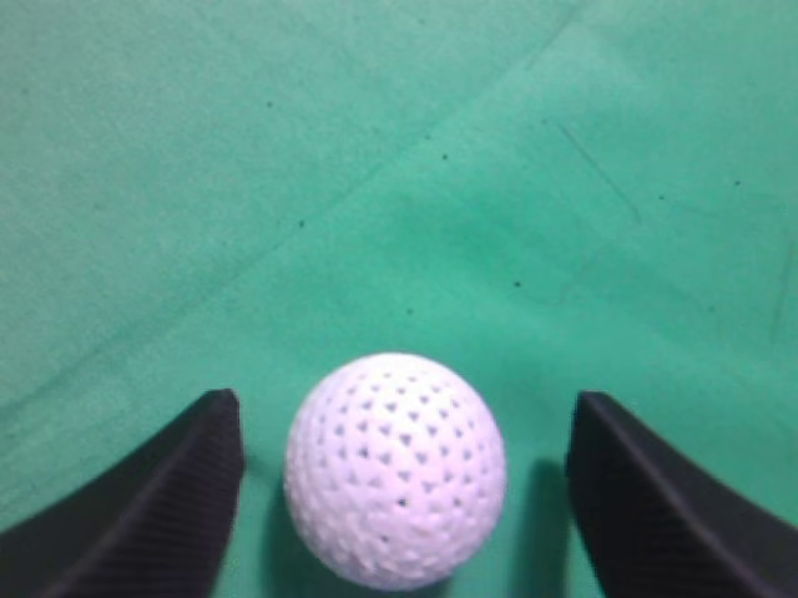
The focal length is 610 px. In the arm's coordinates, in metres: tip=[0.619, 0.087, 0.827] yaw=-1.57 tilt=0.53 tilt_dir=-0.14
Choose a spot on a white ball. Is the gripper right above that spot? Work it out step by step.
White ball: pixel (397, 466)
Going straight down, the gripper lands at: (410, 439)
Error right in the picture ≈ -0.004 m
Error up in the picture ≈ -0.001 m
Picture right, in the arm's axes = (cos(yaw), sin(yaw)) = (cos(-1.57), sin(-1.57)) = (0.001, -1.000)
Picture up, in the arm's axes = (-sin(yaw), cos(yaw)) = (1.000, 0.001)
Move = error right × picture right + error up × picture up = -0.004 × (0.001, -1.000) + (-0.001) × (1.000, 0.001) = (-0.001, 0.004) m
Goal = tip + move = (0.619, 0.087) + (-0.001, 0.004) = (0.618, 0.091) m
Length of the move = √((-0.001)² + 0.004²) = 0.004 m
Lined up (within 0.02 m)? 0.004 < 0.02, so yes
